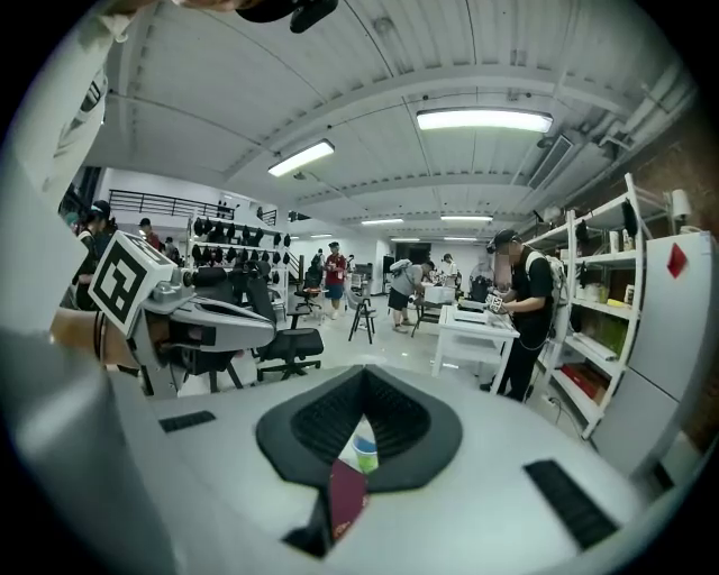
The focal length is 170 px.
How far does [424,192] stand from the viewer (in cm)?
330.7

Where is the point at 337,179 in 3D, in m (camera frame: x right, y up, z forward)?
(-0.541, 2.081, 3.028)

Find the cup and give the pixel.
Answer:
(363, 454)

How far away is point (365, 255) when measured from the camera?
16.937 feet

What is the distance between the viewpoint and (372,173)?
9.111 feet

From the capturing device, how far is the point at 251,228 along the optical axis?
9.132 feet

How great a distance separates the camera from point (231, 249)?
97.60 inches

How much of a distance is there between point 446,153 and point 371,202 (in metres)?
2.471

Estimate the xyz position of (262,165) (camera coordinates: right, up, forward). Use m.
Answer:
(-1.803, 2.082, 2.353)

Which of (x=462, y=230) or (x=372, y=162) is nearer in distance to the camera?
(x=372, y=162)

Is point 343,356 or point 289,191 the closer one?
point 343,356

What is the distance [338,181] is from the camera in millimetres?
3118

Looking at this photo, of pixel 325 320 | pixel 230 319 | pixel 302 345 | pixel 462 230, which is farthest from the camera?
pixel 462 230

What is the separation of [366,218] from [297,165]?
3.257 metres

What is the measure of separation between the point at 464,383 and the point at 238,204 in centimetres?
1140.8

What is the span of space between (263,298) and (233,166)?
2836mm

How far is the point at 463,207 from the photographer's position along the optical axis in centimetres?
370.6

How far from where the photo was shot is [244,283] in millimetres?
2421
